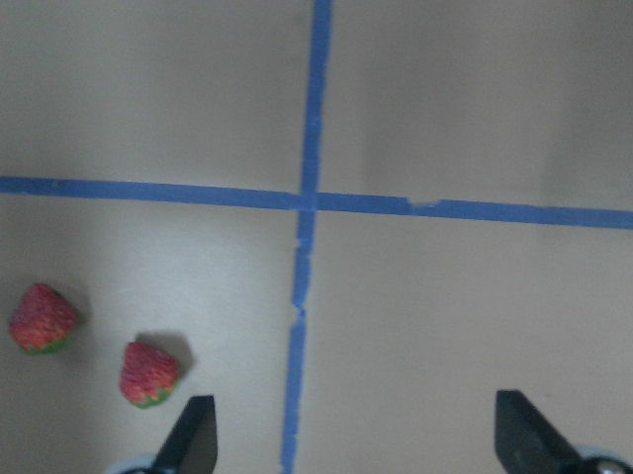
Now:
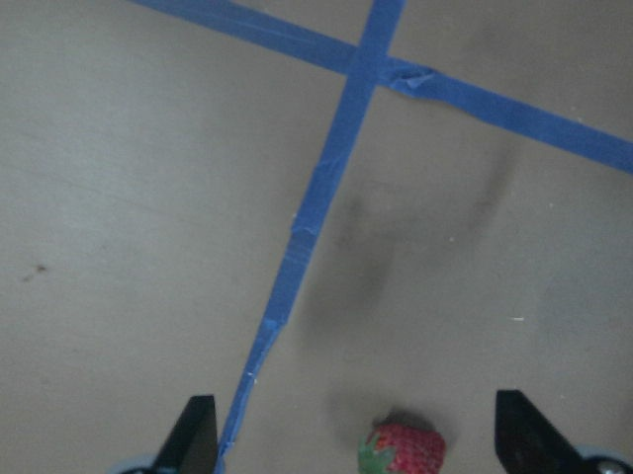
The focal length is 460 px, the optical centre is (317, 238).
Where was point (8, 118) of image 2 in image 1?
[527, 310]
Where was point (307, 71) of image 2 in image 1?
out of view
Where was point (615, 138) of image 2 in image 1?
out of view
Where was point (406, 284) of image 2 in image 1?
out of view
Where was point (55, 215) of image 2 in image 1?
[555, 360]
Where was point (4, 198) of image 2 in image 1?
[522, 358]
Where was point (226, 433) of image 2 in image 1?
out of view
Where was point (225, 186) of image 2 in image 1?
out of view
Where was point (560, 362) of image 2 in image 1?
out of view
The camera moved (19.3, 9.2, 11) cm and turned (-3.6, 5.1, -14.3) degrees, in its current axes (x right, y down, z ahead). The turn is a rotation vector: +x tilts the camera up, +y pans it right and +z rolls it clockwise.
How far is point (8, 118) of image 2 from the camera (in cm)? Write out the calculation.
Match in image 1: (527, 310)
Lens distortion: small
Corrected for the turn = (527, 310) rotated by (3.6, -5.1, 14.3) degrees = (458, 321)
Disparity in x = 458 − 8 = 450 px
Pixels from centre = 458 − 317 = 141 px
Depth = (focal length × move right − pixels from centre × move ahead) ÷ disparity = (460 × 19.3 − 141 × 11) ÷ 450 = (8878 − 1551) ÷ 450 = 7327 ÷ 450 = 16.3 cm
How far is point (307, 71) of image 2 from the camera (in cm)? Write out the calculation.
Match in image 1: out of view, so can't triangulate
Depth by eye ≈ 15.5 cm
